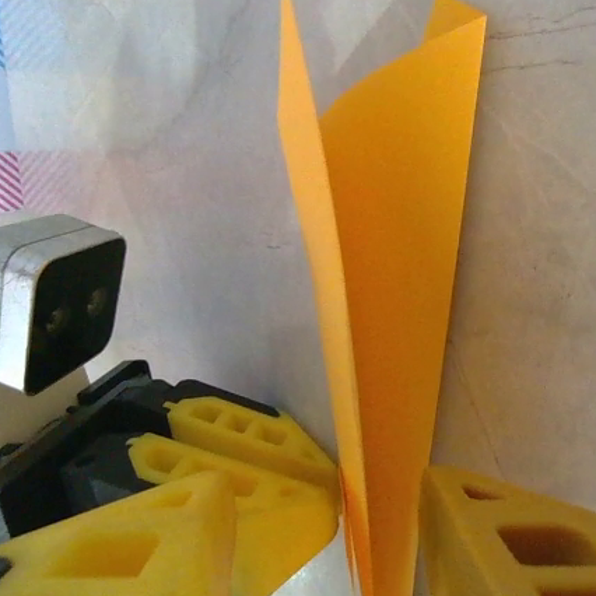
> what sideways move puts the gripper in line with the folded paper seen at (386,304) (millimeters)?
right 16 mm
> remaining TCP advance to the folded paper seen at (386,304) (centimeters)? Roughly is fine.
6 cm
